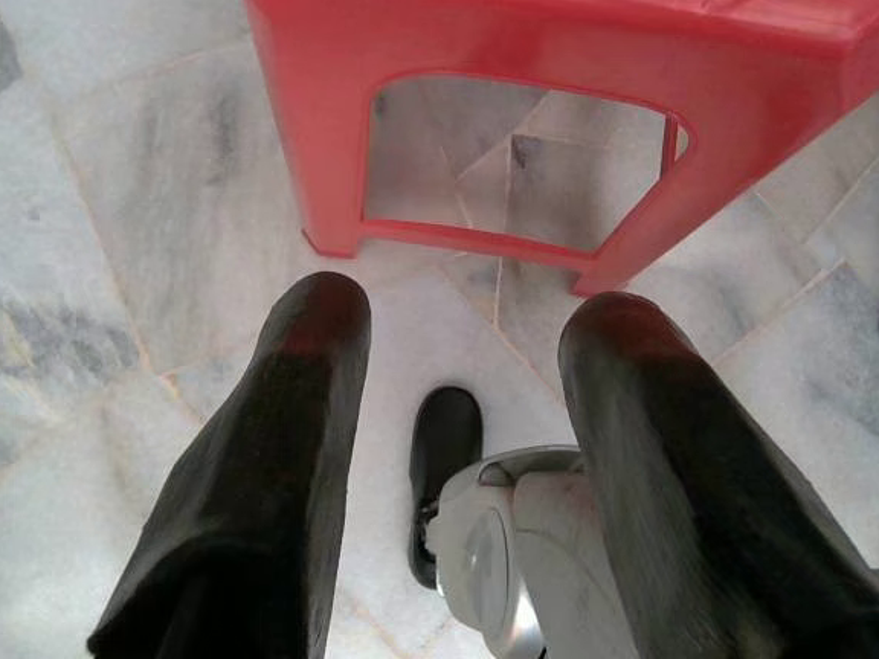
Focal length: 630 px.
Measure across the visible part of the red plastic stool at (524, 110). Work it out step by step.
True size ≈ 25.6 cm
Endpoints: (275, 110), (847, 110)
Apparent size = 847 - 275 = 572 px
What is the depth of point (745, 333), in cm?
66.9
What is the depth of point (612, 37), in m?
0.229
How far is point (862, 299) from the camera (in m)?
0.674
